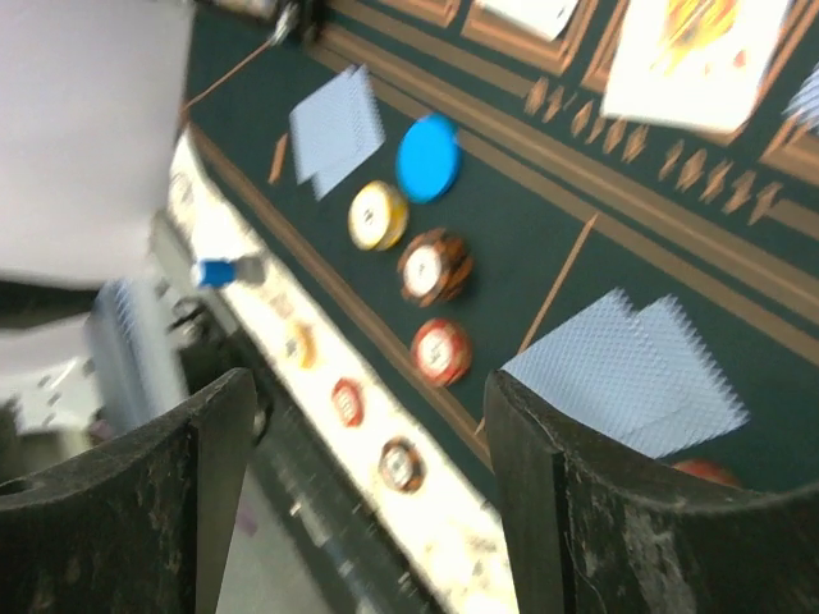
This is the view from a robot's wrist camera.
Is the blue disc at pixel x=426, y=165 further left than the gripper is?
no

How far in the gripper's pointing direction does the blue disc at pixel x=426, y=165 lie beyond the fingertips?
The blue disc at pixel x=426, y=165 is 21.5 cm ahead.

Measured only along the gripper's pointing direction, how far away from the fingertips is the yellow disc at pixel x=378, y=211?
21.3 cm more.

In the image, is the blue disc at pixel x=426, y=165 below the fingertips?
No.

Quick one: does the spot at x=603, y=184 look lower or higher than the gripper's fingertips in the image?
The spot at x=603, y=184 is higher in the image.

